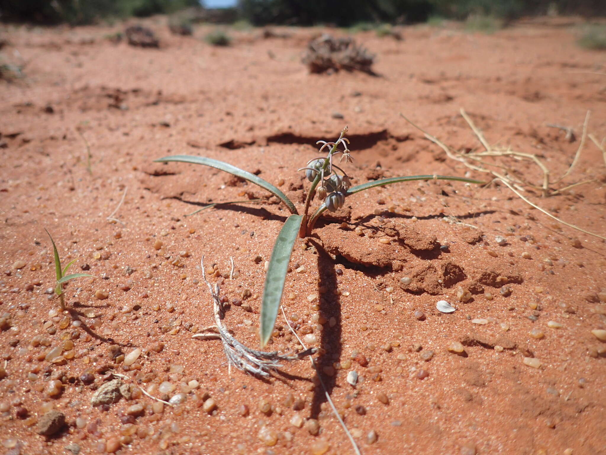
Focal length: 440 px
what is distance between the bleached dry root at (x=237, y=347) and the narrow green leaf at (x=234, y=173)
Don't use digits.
Three inches
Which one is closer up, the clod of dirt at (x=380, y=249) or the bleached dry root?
The bleached dry root
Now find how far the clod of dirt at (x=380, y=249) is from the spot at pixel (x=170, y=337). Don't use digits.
Three inches
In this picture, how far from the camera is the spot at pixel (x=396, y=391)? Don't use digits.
Six inches
